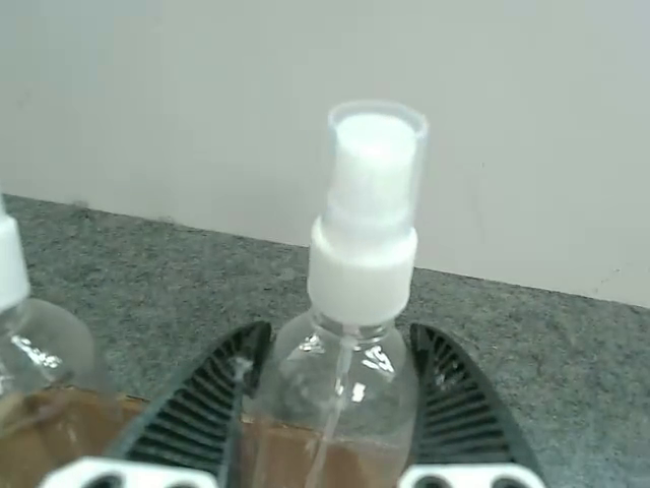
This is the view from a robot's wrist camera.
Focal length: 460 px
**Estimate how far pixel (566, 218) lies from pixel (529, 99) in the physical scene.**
around 7.3 cm

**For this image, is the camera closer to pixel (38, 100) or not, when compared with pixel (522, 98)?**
no

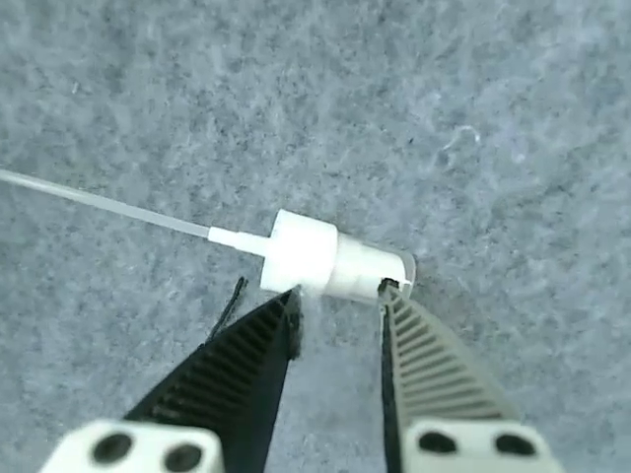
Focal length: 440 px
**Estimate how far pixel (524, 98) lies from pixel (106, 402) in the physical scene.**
around 16.5 cm

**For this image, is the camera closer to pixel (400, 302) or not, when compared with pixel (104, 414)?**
yes

